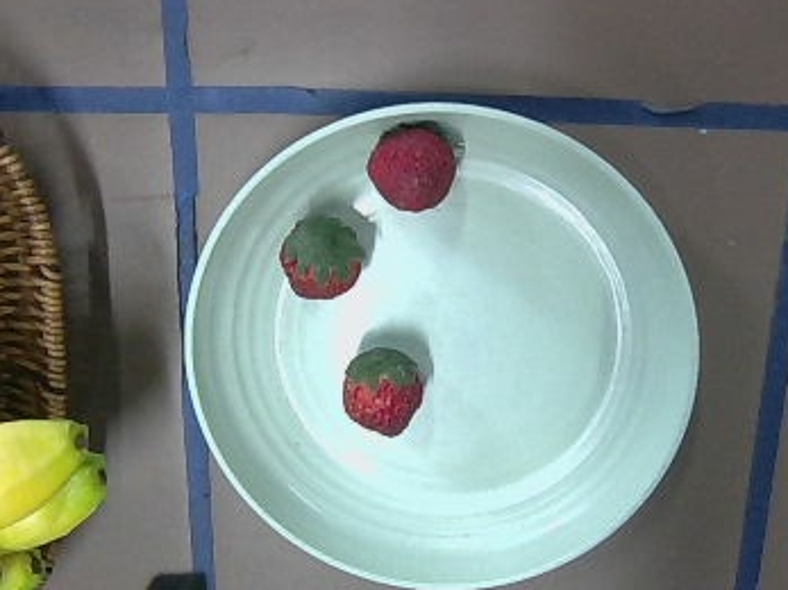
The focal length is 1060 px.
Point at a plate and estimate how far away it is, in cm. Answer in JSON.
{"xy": [573, 361], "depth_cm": 42.1}
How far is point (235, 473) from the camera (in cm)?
42.0
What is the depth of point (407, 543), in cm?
44.0
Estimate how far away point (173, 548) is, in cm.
46.7
